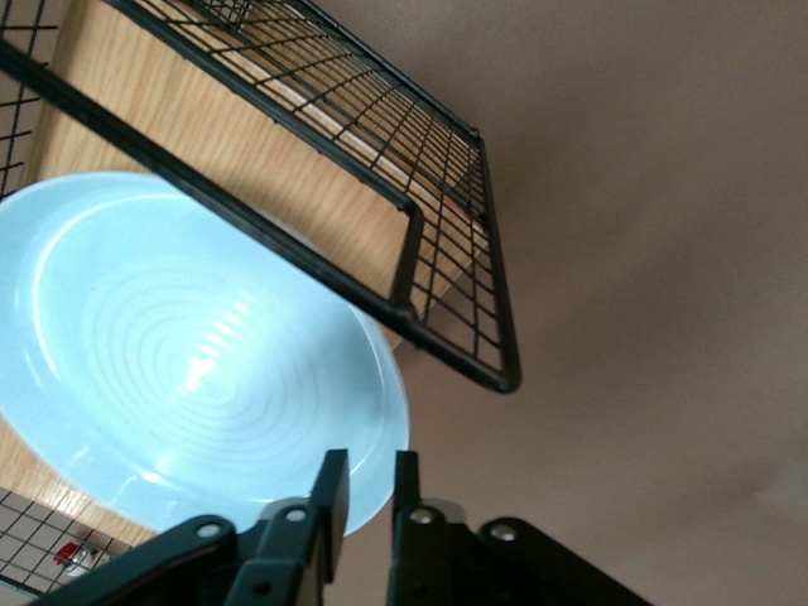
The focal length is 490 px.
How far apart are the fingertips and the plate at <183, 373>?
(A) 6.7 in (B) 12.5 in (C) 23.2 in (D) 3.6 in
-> D
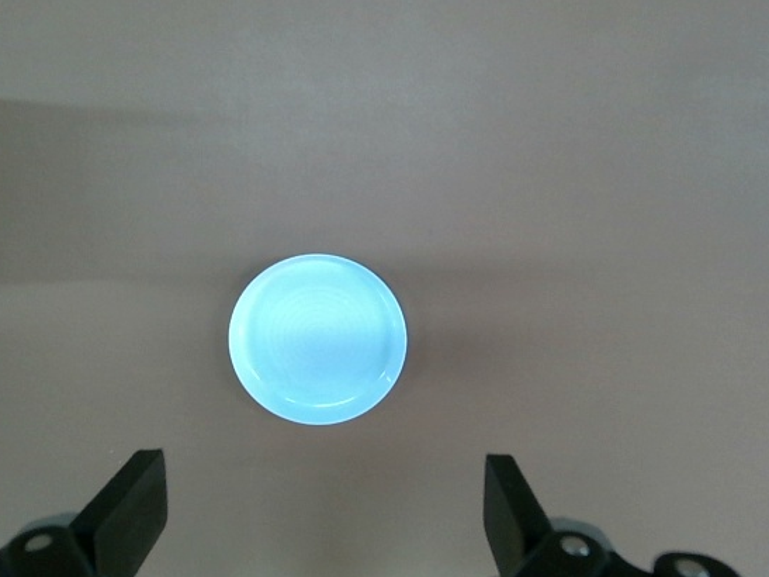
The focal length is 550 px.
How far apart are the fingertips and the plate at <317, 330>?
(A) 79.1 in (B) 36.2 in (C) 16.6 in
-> C
